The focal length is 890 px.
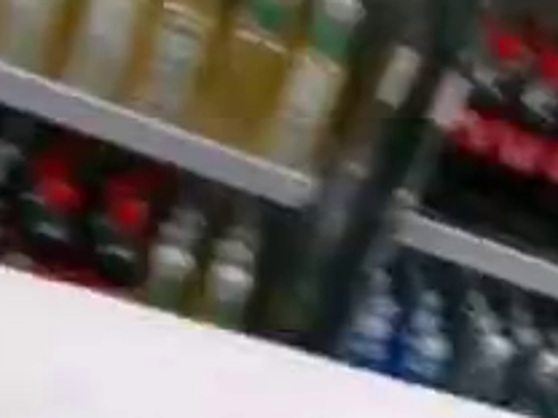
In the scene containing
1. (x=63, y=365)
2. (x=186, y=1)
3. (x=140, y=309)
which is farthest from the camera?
(x=186, y=1)

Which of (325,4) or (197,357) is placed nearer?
(197,357)

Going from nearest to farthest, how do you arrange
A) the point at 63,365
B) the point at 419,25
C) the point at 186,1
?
1. the point at 63,365
2. the point at 419,25
3. the point at 186,1

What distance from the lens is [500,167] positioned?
105.3 centimetres

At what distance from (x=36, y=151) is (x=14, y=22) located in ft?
0.662

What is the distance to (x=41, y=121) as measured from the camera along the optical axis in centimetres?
117.7

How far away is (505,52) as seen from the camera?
101.1 cm

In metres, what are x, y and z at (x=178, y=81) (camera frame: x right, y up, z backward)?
(-0.101, 0.136, -1.001)

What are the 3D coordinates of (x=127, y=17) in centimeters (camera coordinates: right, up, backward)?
(-15.0, 19.9, -98.0)

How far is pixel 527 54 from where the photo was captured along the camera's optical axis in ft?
3.331

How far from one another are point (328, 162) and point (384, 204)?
8.9 centimetres

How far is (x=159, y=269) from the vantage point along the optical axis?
3.489 ft

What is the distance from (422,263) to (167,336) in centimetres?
82.9

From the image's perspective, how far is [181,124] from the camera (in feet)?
3.346

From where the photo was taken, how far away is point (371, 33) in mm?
1007

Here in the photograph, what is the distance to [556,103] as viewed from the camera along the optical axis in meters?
1.033

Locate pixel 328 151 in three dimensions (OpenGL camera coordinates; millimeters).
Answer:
(59, 64, -1004)

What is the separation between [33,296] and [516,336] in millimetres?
839

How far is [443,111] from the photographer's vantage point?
91.3 centimetres

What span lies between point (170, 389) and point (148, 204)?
0.701 metres

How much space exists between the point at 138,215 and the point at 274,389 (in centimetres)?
59.9

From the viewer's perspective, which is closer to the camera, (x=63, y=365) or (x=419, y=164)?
(x=63, y=365)

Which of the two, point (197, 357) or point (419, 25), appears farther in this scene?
point (419, 25)
